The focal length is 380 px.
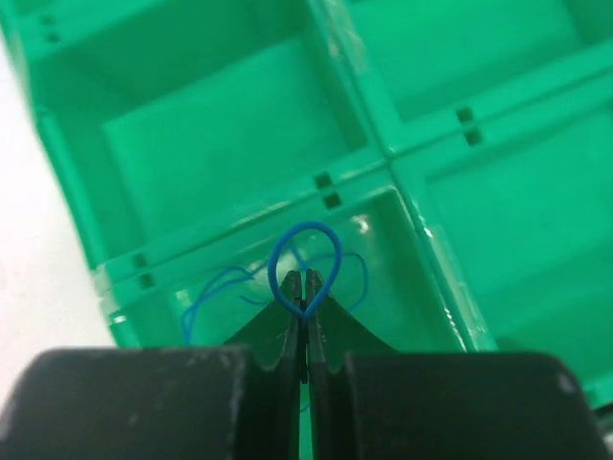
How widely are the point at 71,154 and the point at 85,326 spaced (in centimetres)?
11.5

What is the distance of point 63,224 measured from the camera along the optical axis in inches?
10.03

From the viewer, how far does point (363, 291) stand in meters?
0.233

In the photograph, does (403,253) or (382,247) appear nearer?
(403,253)

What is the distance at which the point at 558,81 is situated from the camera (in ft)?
0.499

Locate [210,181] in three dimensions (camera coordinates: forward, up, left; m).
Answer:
(0.244, 0.031, 0.062)

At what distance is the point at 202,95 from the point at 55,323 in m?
0.181

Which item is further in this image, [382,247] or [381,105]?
[382,247]

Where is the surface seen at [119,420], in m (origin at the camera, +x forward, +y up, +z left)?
(0.030, -0.015, 0.015)

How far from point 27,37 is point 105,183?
0.265ft

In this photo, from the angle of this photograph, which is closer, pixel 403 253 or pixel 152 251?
pixel 152 251

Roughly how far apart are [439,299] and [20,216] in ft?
0.896

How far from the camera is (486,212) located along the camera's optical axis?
22.7 cm

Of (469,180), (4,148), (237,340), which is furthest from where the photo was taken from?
(4,148)

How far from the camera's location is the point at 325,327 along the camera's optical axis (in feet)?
0.294

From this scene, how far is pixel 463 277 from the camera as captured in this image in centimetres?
14.9

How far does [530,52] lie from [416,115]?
0.078m

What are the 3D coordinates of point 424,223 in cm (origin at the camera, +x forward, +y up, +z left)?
(15.2, 0.3, -4.7)

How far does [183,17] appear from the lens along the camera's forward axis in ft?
0.614

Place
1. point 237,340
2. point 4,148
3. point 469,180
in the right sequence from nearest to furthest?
point 237,340 → point 469,180 → point 4,148

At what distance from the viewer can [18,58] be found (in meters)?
0.185

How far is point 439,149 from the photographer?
0.502ft

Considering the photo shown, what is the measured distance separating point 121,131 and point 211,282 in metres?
0.116
